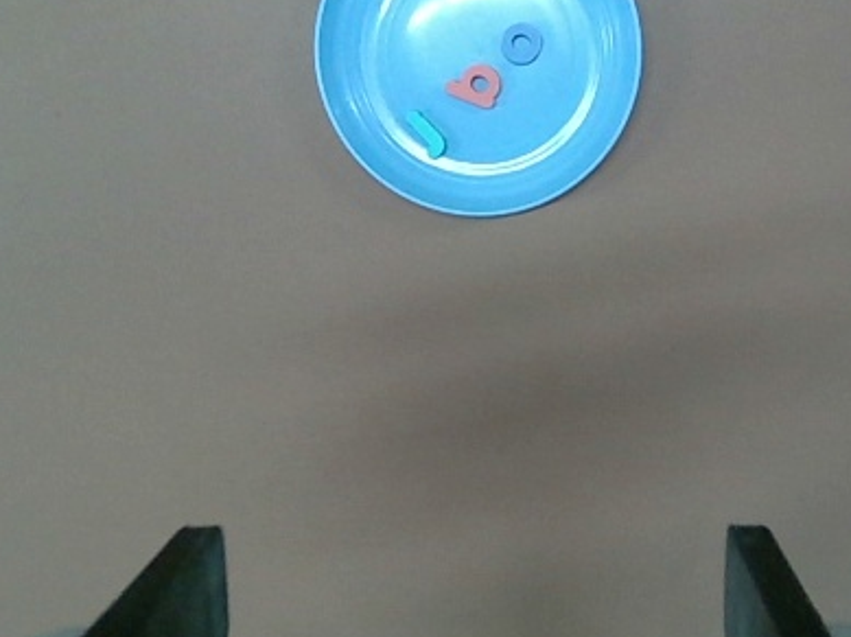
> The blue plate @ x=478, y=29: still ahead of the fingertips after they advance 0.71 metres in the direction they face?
No
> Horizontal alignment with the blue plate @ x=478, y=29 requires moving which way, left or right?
Easy: left.
